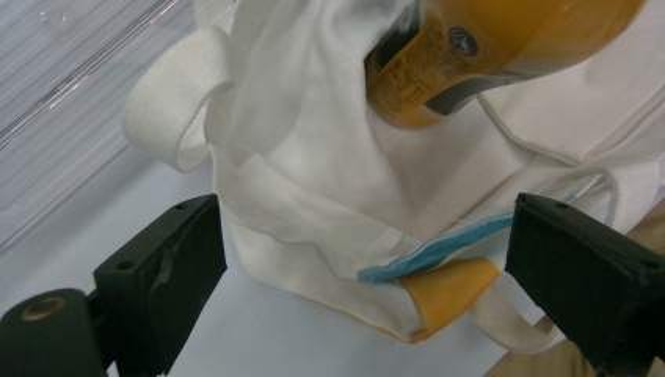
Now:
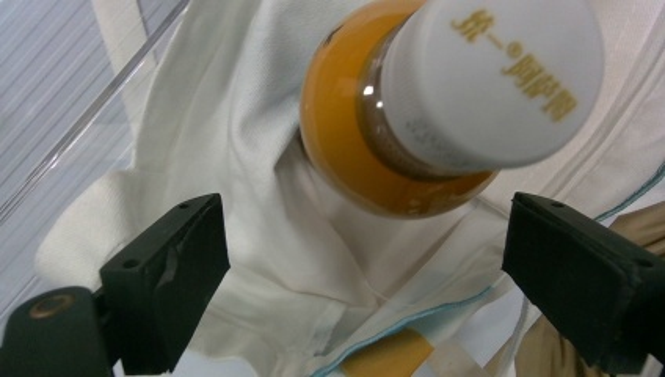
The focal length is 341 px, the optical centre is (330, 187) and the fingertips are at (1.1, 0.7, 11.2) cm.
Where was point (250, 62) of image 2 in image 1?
out of view
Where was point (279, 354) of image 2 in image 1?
[343, 260]
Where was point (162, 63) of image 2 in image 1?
out of view
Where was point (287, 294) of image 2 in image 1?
[347, 212]
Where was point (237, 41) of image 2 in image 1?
out of view
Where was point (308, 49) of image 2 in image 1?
out of view
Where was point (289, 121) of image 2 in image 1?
[376, 27]
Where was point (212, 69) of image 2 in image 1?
out of view
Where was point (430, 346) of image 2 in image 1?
[496, 269]
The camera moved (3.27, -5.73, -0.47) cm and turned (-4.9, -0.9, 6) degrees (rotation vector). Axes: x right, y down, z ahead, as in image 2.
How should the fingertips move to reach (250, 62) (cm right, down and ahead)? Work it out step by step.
In image 1: out of view, so can't triangulate
Depth by eye ≈ 14.0 cm
Right of the camera = (x - centre x) · depth / focal length = (250 - 330) · 14.0 / 341 = -3.3 cm
Down from the camera = (y - centre y) · depth / focal length = (62 - 187) · 14.0 / 341 = -5.1 cm
From the fingertips = (right, down, depth) - fingertips = (-3.3, -5.1, 14.0) - (1.1, 0.7, 11.2) = (-4.4, -5.8, 2.8) cm
Between the fingers? no
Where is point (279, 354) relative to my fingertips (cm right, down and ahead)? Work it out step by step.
In image 1: (343, 260)
Lens distortion: small
With the camera's turn undone = (343, 260) rotated by (4.9, 0.9, -6) degrees = (354, 228)
Shift in y = 228 - 354 = -126 px
Pixels from centre = 228 - 187 = 41 px
Depth = (focal length · move down - pixels from centre · move ahead) / shift = (341 · (-5.73) - 41 · (-0.47)) / (-126) = (-1953.93 - (-19.27)) / (-126) = -1934.66 / (-126) = 15.4 cm
Right of the camera = (x - centre x) · depth / focal length = (279 - 330) · 15.4 / 341 = -2.3 cm
Down from the camera = (y - centre y) · depth / focal length = (354 - 187) · 15.4 / 341 = 7.5 cm
From the fingertips = (right, down, depth) - fingertips = (-2.3, 7.5, 15.4) - (1.1, 0.7, 11.2) = (-3.4, 6.8, 4.2) cm
Between the fingers? no
